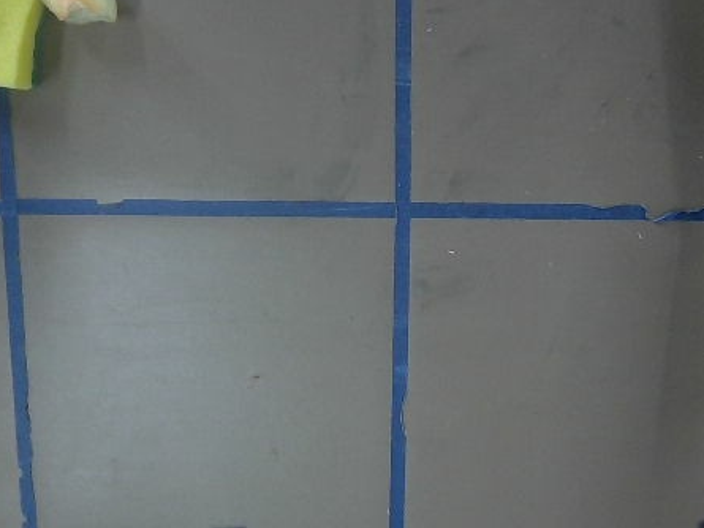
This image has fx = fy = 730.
The spot at pixel (527, 250) appears at a camera distance of 45.8 centimeters.
The camera sees the spot at pixel (215, 147) at a depth of 46.3 centimeters.
Measured in 3D, the distance from the spot at pixel (677, 373) to the spot at pixel (257, 127) is 31.3 centimeters.
The range from the camera to the spot at pixel (378, 478) is 48.6 centimeters.
As the crow flies, the spot at pixel (388, 204) to the spot at pixel (492, 358) is 12.1 centimeters.
The spot at pixel (388, 204) has a depth from the camera of 45.9 centimeters.
Measured from the camera, the spot at pixel (677, 373) is 46.2 centimeters away.
From the lens, the spot at pixel (492, 358) is about 47.0 centimeters away.
